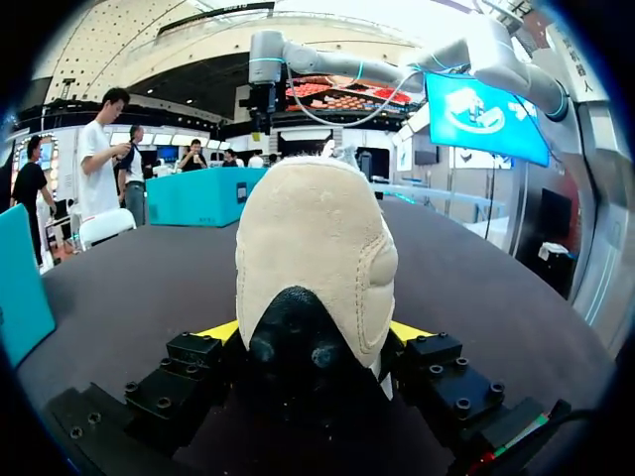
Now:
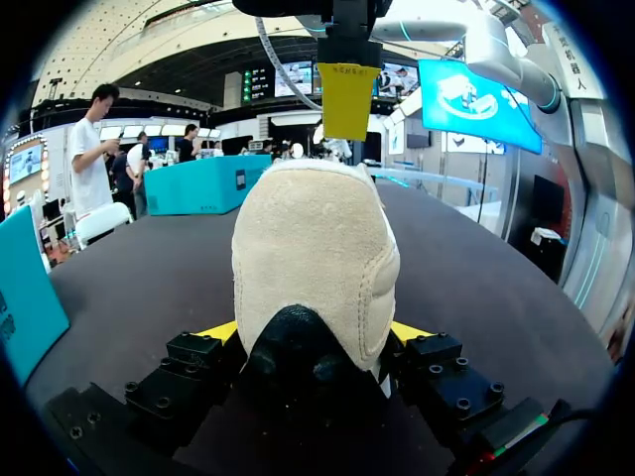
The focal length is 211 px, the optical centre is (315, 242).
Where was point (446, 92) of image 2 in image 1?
[454, 106]
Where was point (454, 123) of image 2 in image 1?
[462, 138]
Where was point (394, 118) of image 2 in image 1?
[402, 134]
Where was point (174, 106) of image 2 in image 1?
[185, 116]
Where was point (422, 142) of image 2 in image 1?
[429, 158]
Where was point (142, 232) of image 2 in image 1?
[141, 239]
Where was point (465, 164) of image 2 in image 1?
[473, 180]
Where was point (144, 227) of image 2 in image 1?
[143, 235]
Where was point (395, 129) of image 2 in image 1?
[403, 145]
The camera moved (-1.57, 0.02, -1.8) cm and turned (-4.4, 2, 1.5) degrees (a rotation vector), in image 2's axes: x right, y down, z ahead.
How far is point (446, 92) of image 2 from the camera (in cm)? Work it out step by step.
In image 1: (454, 106)
Lens distortion: too large to triangulate
Depth by eye ≈ 104.5 cm
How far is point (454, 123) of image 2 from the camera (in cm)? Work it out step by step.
In image 1: (462, 138)
Lens distortion: too large to triangulate
Depth by eye ≈ 111.7 cm
